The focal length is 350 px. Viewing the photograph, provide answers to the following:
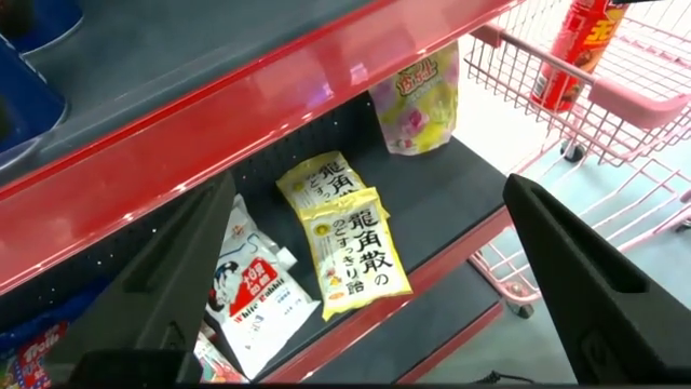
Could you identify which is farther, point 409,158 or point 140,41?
point 409,158

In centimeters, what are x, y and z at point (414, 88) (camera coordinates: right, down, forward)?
(11.4, -18.6, 58.9)

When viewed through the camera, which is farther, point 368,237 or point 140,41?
point 368,237

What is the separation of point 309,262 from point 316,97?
39.6 cm

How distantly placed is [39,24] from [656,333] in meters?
0.327

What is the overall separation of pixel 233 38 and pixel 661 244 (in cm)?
125.3

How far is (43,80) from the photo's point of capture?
17.0cm

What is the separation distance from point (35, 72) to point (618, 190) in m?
1.294

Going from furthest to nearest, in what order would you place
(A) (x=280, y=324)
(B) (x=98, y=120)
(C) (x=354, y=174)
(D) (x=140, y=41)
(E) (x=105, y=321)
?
1. (C) (x=354, y=174)
2. (A) (x=280, y=324)
3. (D) (x=140, y=41)
4. (B) (x=98, y=120)
5. (E) (x=105, y=321)

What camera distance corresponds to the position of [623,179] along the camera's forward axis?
1086 mm

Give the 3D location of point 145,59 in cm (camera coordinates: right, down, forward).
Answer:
(-11.0, -7.7, 19.5)

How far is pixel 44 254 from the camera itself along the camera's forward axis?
171mm

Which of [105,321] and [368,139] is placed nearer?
[105,321]

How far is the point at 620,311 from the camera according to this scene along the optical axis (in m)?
0.074

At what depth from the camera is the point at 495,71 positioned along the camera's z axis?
0.564 metres

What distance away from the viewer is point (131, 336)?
6.8 cm

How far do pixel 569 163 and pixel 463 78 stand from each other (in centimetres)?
72.0

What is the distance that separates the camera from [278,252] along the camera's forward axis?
21.71 inches

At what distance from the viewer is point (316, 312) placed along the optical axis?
516 mm

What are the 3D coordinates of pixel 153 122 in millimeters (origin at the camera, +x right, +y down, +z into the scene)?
(-92, -38, 172)

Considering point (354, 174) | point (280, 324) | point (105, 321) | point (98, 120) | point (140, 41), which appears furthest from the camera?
point (354, 174)

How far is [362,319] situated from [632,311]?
481mm

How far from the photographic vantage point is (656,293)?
79mm
